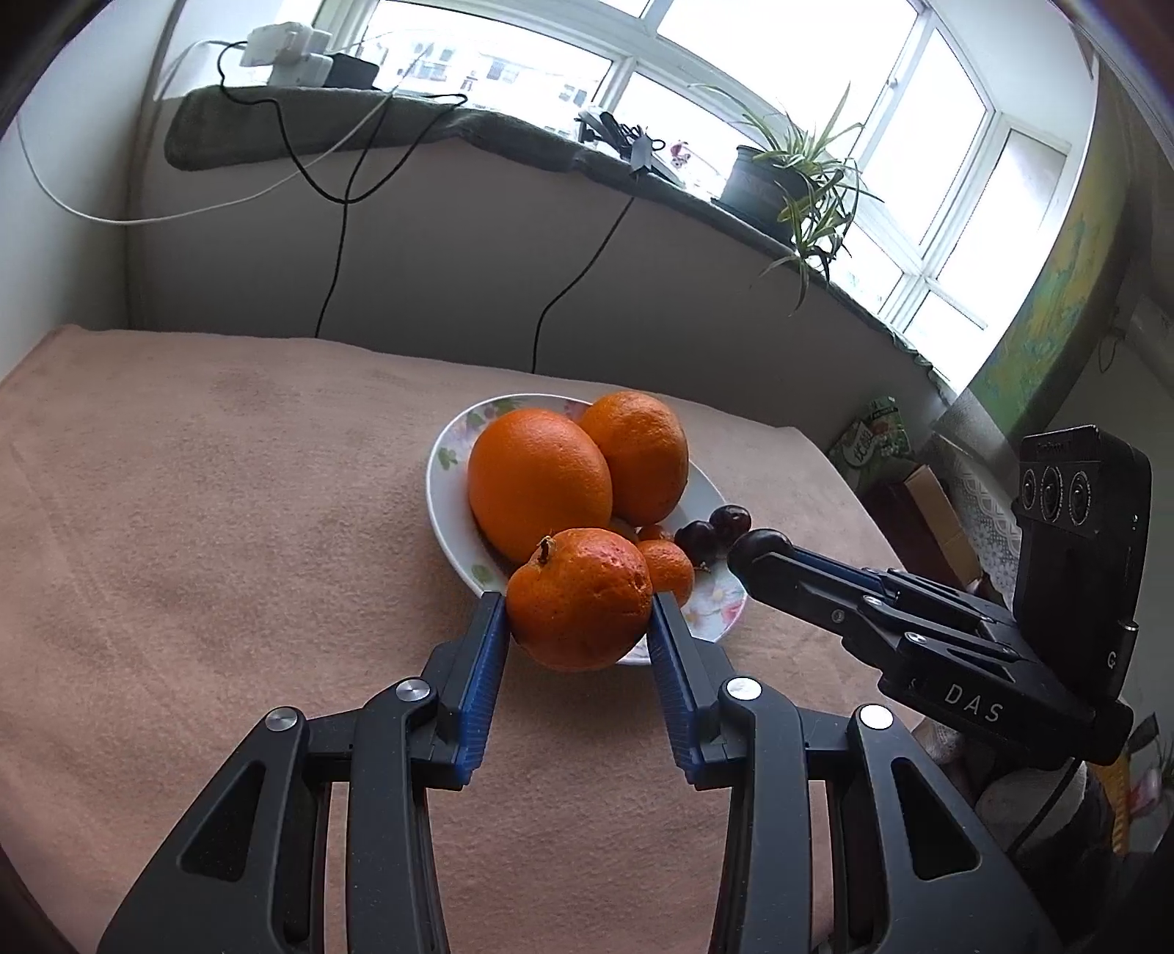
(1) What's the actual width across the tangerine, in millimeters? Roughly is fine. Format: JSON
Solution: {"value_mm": 38}
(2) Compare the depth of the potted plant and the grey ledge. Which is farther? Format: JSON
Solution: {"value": "potted plant"}
